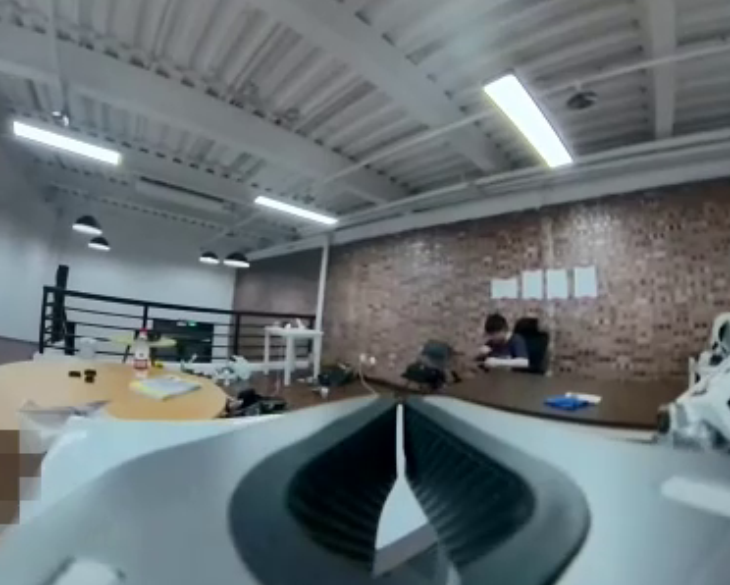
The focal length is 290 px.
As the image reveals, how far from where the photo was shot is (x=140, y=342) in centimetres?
119.9

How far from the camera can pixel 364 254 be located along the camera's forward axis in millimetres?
4801

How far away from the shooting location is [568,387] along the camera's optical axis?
4.485 ft

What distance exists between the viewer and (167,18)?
4.437ft

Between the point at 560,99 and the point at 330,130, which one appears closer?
the point at 560,99

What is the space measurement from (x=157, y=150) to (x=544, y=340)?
504.7cm

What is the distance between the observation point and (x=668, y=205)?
1.889 metres

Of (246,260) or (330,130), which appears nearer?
(330,130)

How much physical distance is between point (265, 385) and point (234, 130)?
3.099 m

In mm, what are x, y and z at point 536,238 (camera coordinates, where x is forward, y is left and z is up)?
(2834, -1836, 549)

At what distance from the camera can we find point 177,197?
3.904 metres

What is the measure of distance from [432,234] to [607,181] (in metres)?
2.206

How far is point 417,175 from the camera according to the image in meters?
3.672

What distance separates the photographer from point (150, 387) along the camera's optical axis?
1.068m

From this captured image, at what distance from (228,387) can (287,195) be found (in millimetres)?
2976

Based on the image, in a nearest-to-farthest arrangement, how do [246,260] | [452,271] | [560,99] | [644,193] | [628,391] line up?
[628,391] < [560,99] < [644,193] < [452,271] < [246,260]

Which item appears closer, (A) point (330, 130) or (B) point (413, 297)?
(A) point (330, 130)

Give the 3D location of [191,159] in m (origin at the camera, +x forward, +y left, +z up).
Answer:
(3.519, 2.391, 1.721)

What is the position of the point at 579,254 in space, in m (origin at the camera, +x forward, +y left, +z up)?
(2.513, -2.138, 0.336)

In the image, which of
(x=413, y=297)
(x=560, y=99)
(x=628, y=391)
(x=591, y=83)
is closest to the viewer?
(x=628, y=391)

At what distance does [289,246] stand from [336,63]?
3.786 meters

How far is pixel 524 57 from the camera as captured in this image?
1523 millimetres

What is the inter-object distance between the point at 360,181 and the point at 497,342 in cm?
240.9
